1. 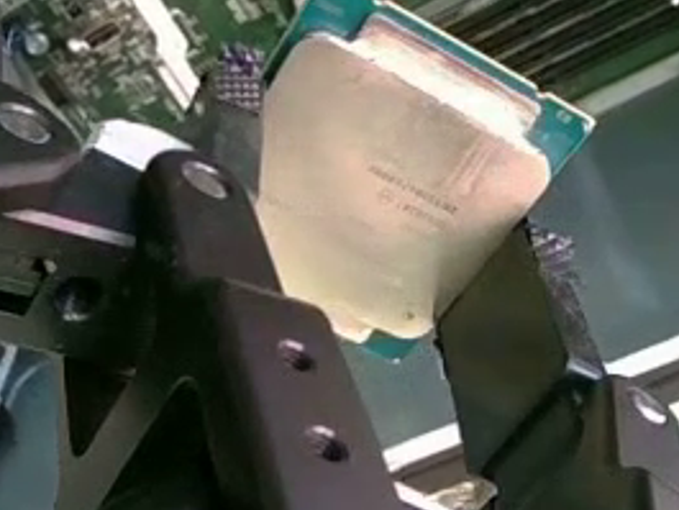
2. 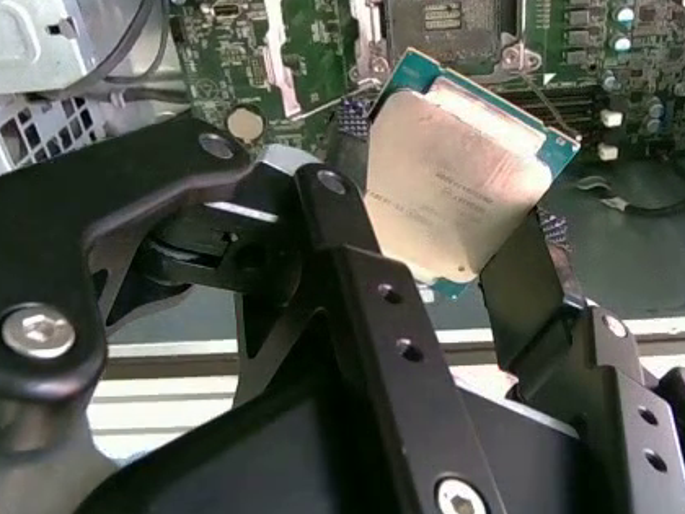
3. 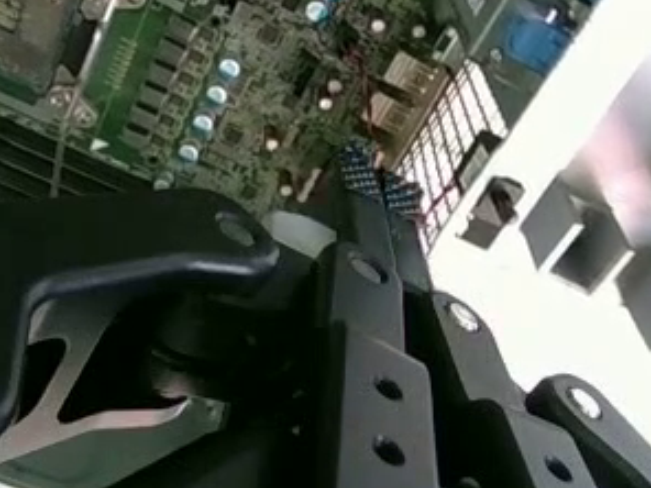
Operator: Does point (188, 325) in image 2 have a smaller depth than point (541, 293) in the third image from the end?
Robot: no
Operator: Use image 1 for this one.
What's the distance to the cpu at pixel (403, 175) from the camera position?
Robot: 144 mm
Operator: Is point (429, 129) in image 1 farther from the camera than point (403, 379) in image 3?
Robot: yes
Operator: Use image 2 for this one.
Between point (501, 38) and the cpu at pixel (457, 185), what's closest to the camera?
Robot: the cpu at pixel (457, 185)
